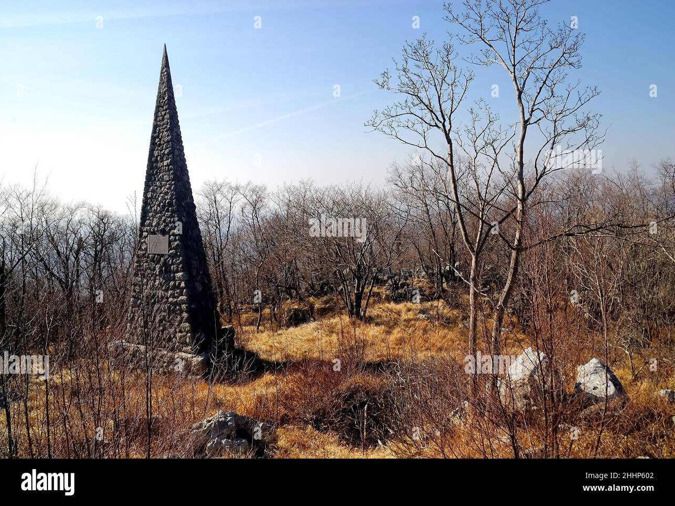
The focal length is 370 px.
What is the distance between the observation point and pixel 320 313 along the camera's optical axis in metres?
18.4

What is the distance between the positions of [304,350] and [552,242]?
870 centimetres

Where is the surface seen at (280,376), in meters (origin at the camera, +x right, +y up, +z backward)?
(-1.39, -3.03, -9.01)

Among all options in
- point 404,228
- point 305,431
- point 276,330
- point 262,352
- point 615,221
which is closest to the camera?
point 305,431

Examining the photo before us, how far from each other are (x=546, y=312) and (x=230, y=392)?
6.86 meters

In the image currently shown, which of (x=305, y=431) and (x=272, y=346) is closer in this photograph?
(x=305, y=431)

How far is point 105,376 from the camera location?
16.8 feet

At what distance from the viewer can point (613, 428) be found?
18.5 ft

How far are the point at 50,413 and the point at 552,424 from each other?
285 inches

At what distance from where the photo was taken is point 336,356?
33.9ft

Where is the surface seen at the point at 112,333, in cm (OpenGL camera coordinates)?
(-296, -106, -482)

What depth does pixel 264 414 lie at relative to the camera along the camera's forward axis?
7468 mm

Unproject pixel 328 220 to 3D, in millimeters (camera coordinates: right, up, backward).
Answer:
(-394, 1454, -16516)

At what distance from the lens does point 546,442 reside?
152 inches

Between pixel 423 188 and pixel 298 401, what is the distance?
5325mm

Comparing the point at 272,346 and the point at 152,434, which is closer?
the point at 152,434

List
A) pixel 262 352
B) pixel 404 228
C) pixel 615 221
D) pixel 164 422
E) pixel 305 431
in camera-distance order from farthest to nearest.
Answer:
pixel 404 228 → pixel 262 352 → pixel 615 221 → pixel 305 431 → pixel 164 422

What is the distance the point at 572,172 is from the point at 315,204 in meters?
13.8

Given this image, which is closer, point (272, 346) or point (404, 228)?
point (272, 346)

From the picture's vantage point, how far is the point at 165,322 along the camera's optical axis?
9.26 m

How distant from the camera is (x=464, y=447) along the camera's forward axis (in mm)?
5093

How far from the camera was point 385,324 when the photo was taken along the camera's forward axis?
14398 millimetres

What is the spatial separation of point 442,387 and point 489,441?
1.78 meters
